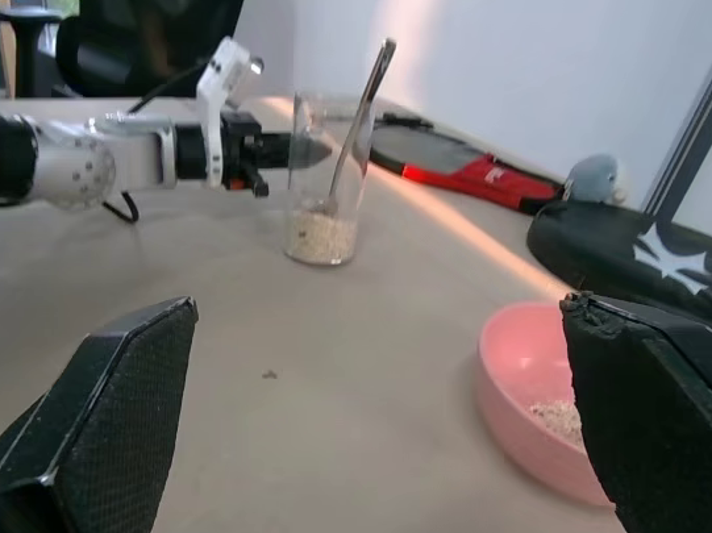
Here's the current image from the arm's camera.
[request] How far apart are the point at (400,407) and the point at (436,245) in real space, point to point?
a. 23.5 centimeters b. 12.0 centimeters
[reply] a
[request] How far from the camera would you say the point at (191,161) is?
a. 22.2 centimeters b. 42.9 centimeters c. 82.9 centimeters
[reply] b
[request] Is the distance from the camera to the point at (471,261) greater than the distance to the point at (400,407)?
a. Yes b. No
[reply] a
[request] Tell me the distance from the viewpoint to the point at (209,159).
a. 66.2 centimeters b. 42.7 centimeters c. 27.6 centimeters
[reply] b
